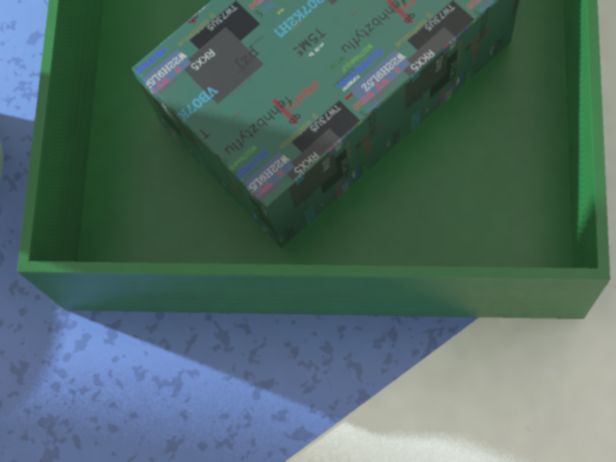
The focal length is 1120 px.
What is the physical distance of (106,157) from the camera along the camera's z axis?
59.3 centimetres

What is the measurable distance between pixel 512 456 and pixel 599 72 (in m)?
0.18

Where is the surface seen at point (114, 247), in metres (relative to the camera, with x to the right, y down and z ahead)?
(-0.100, 0.008, 0.577)

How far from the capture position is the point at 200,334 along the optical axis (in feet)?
1.84

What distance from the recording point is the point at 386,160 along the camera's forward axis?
1.899ft

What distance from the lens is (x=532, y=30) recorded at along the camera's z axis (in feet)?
1.95

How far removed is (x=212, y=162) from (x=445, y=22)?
13.0cm

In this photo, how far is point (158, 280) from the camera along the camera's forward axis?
1.665 ft

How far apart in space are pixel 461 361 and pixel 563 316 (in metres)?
0.05

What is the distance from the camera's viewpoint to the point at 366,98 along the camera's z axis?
0.52 meters

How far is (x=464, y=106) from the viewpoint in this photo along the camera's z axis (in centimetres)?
58.4

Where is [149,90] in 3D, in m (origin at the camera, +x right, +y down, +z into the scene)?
(-0.076, -0.067, 0.536)

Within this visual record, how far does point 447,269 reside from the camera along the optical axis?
485 millimetres

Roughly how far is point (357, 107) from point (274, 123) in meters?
0.04

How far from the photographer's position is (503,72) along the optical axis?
588mm

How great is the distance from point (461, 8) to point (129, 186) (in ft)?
0.64

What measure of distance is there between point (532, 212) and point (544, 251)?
21 millimetres

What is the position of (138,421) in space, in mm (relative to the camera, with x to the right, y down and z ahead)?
(-83, 94, 552)
